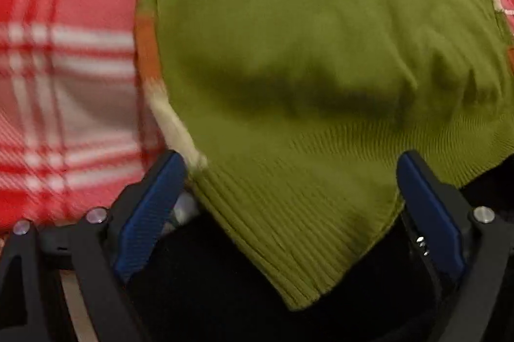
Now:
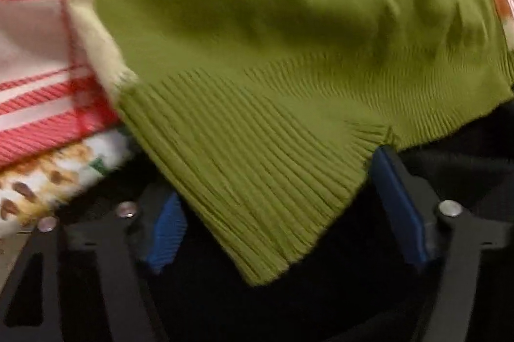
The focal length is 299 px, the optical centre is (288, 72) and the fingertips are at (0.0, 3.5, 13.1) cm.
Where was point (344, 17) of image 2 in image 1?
[369, 94]
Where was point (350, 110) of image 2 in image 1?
[375, 171]
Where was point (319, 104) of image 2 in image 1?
[348, 168]
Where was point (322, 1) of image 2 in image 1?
[351, 84]
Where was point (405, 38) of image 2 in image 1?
[423, 107]
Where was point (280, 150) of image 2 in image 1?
[317, 209]
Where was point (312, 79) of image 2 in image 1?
[343, 146]
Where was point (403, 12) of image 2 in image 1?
[421, 85]
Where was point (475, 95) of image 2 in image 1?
[488, 149]
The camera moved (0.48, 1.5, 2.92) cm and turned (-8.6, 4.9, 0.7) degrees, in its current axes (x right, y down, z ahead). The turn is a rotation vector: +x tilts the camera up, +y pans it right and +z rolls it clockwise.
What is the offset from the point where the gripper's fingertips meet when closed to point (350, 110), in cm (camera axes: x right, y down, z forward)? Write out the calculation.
Same point in image 1: (375, 171)
Lens distortion: too large to triangulate
Estimated depth ≈ 14.0 cm
Right of the camera = (x − centre x) × depth ÷ focal length = (350 − 288) × 14.0 ÷ 299 = 2.9 cm
Down from the camera = (y − centre y) × depth ÷ focal length = (110 − 72) × 14.0 ÷ 299 = 1.8 cm
From the fingertips = (right, down, depth) − fingertips = (2.9, 1.8, 14.0) − (0.0, 3.5, 13.1) = (2.9, -1.7, 0.9) cm
Is that point where the fingertips would close? maybe
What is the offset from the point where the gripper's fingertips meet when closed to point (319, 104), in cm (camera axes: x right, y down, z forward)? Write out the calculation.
Same point in image 1: (348, 168)
Lens distortion: too large to triangulate
Estimated depth ≈ 13.2 cm
Right of the camera = (x − centre x) × depth ÷ focal length = (319 − 288) × 13.2 ÷ 299 = 1.4 cm
Down from the camera = (y − centre y) × depth ÷ focal length = (104 − 72) × 13.2 ÷ 299 = 1.4 cm
From the fingertips = (right, down, depth) − fingertips = (1.4, 1.4, 13.2) − (0.0, 3.5, 13.1) = (1.4, -2.1, 0.1) cm
Is that point where the fingertips would close? no
